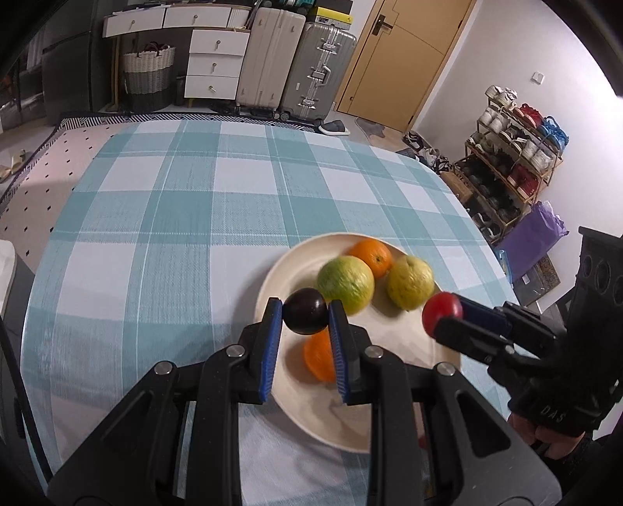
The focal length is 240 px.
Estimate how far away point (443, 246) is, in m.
0.322
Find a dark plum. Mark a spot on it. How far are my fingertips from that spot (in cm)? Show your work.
Where the fingertips would meet: at (305, 305), depth ≈ 13.1 cm
Dark plum: at (305, 316), depth ≈ 12.0 cm
Ahead = object depth - fingertip depth = 12.0 - 13.1 = -1.1 cm
Right of the fingertips ≈ 0.0 cm
Down from the fingertips ≈ 0.3 cm
Distance = √(ahead² + right² + down²) = √((-1.1)² + 0.0² + 0.3²) = 1.1 cm
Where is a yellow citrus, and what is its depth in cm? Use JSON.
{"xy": [411, 282], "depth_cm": 19.2}
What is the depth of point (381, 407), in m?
0.054
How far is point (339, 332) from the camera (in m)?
0.095
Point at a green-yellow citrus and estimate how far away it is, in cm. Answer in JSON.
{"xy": [345, 284], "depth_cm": 16.6}
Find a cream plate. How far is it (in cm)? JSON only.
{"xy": [354, 425], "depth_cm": 13.7}
